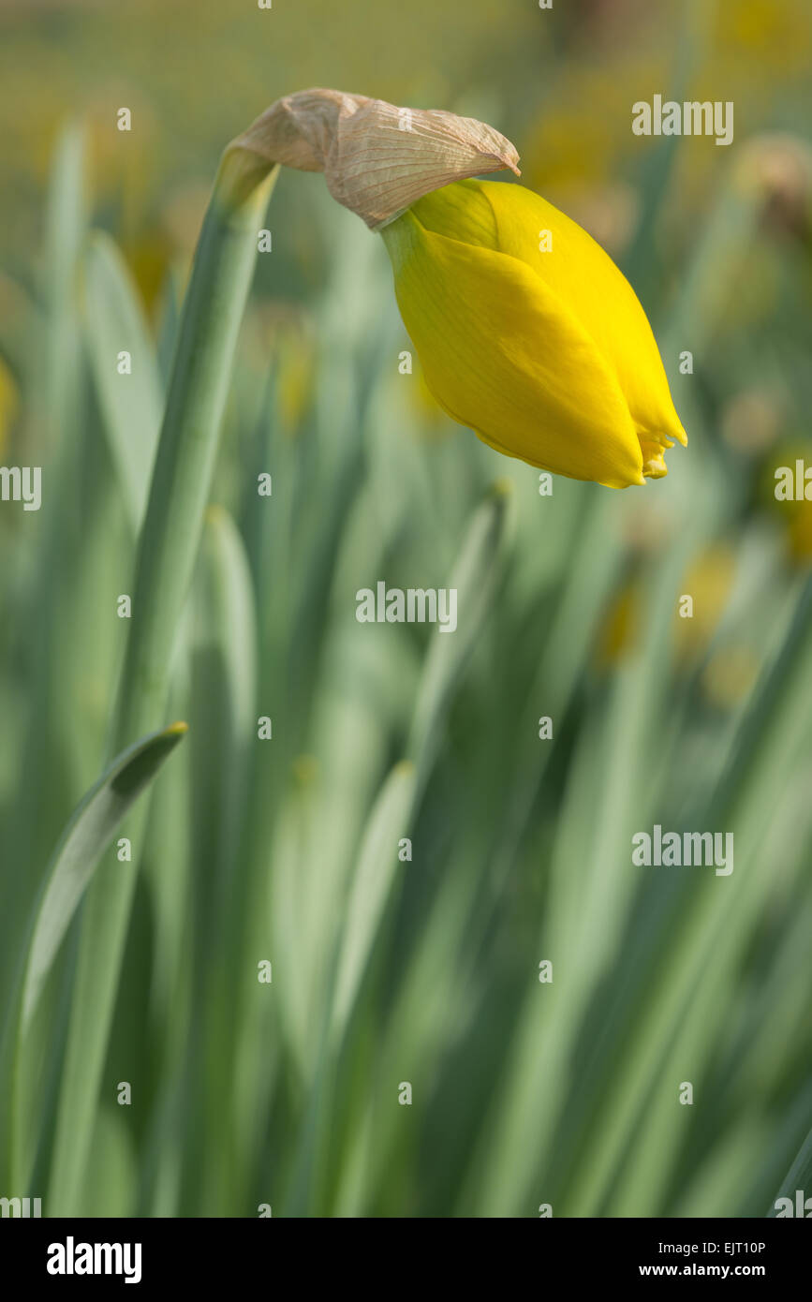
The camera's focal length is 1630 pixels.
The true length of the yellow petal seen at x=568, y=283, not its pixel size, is 3.3 cm.
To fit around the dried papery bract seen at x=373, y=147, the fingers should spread 1.2 cm.
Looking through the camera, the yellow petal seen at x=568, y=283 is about 15.5 cm away.
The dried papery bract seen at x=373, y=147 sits 15.7 cm from the camera.
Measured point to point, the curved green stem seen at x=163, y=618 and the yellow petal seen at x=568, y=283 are 5.7 cm apart.
